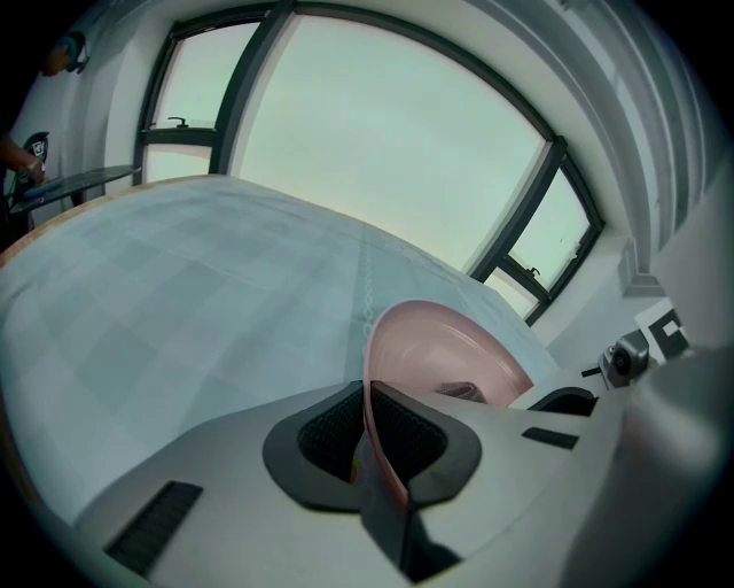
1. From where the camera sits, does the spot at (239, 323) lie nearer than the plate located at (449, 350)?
yes
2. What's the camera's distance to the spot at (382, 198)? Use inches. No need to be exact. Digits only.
32
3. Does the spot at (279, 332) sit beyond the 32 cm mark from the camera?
no
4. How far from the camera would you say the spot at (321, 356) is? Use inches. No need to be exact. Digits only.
5
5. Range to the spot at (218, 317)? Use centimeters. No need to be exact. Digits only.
11
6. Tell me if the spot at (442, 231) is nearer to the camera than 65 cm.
no
